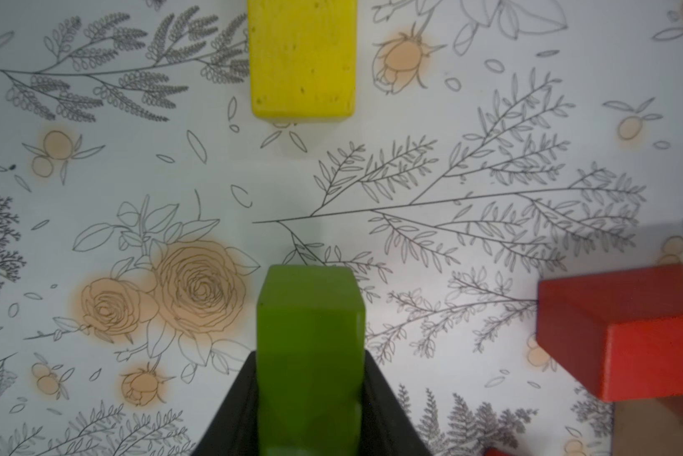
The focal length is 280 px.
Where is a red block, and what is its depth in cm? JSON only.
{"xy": [617, 323], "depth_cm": 9.1}
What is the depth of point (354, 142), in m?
0.109
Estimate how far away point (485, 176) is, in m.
0.110
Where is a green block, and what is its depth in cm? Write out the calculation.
Position in the image: (310, 307)
Opposite edges: (256, 360), (363, 362)
Size in the image = √((363 − 256)² + (362 − 360)²) = 107 px
Real size ≈ 2.9 cm
Distance from the camera = focal length × real size / size in the image = 280 × 2.9 / 107 = 7.6 cm
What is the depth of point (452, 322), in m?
0.123
